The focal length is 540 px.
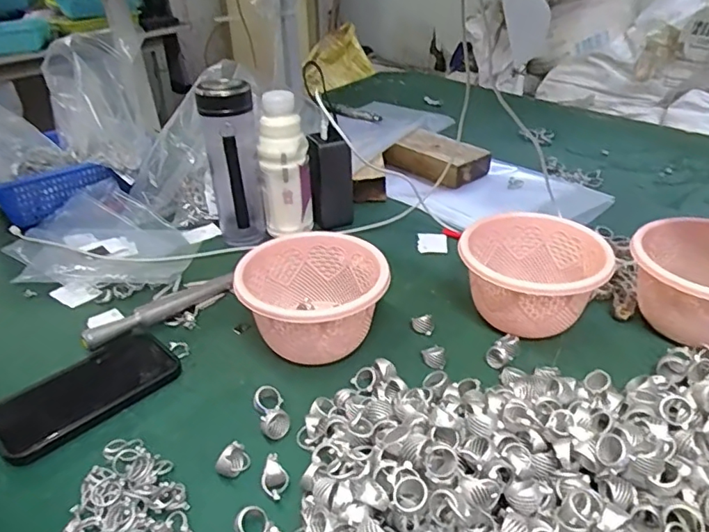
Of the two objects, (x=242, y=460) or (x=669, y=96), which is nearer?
(x=242, y=460)

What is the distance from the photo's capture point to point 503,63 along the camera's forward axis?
6.865 ft

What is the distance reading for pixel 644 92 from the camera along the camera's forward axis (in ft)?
5.758

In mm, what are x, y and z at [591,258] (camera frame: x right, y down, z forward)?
(248, -8, 567)

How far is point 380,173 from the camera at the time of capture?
2.775 feet

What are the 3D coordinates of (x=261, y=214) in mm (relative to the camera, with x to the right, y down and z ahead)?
(-132, -73, 763)

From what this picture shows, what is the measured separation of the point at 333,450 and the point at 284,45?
93.6cm

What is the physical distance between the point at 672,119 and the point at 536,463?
5.520 feet

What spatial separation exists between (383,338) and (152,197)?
46.0 centimetres

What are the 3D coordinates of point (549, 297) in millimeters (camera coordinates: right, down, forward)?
(186, 30, 517)

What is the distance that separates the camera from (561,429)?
1.359 feet

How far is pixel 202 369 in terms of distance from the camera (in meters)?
0.535

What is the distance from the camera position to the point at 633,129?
1115 mm

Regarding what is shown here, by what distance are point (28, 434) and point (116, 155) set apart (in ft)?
1.499

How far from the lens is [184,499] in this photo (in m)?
0.411

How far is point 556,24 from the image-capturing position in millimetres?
1935

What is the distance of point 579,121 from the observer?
114.9 centimetres

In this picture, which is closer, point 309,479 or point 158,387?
point 309,479

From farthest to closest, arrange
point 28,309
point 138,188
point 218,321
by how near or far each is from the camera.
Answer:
point 138,188, point 28,309, point 218,321

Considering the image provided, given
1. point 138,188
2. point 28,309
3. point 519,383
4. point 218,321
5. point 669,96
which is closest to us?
point 519,383

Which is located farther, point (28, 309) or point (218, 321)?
point (28, 309)

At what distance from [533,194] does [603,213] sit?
10.8 cm

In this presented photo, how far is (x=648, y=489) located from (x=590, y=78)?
1.779 meters
